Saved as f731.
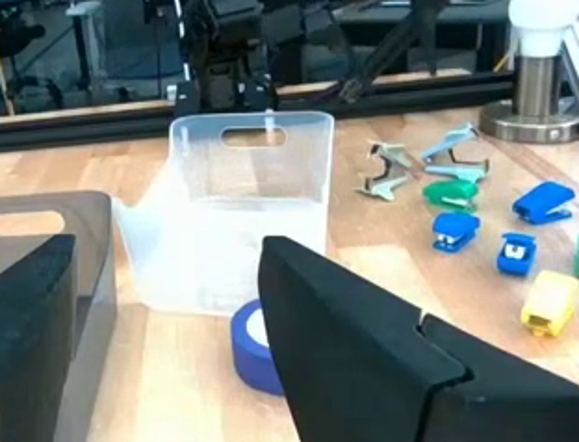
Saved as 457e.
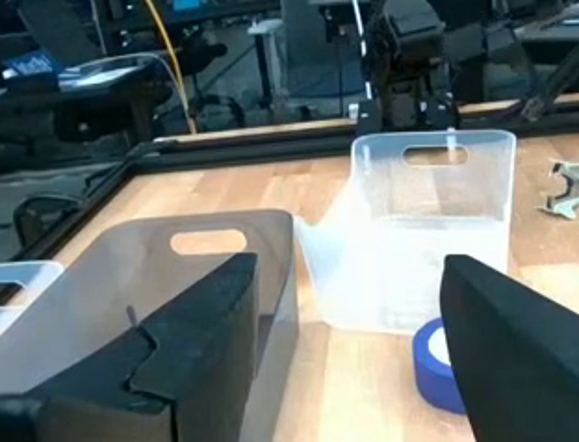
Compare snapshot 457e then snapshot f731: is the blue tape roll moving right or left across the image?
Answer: left
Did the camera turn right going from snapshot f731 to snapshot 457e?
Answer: no
